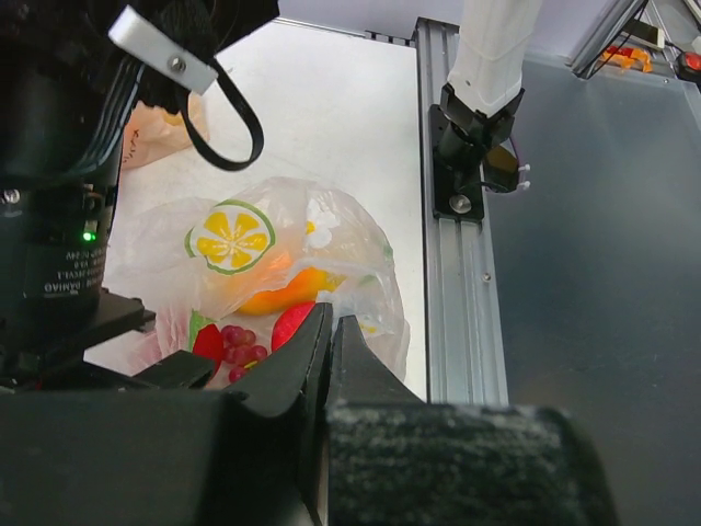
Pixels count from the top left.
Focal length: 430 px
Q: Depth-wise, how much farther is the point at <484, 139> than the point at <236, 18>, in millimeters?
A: The depth gap between the point at <236, 18> and the farther point at <484, 139> is 355 mm.
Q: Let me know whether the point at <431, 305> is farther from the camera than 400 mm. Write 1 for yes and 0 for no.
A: 1
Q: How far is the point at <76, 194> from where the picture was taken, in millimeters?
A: In this image, the depth of the point at <76, 194> is roughly 171 mm.
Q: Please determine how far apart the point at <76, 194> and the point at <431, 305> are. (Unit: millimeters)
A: A string stretched from the point at <76, 194> to the point at <431, 305> would measure 398 mm.
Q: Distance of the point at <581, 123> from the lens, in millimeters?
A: The point at <581, 123> sits 697 mm from the camera.
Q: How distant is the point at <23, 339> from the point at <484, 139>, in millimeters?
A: The segment joining the point at <484, 139> and the point at <23, 339> has a length of 502 mm.
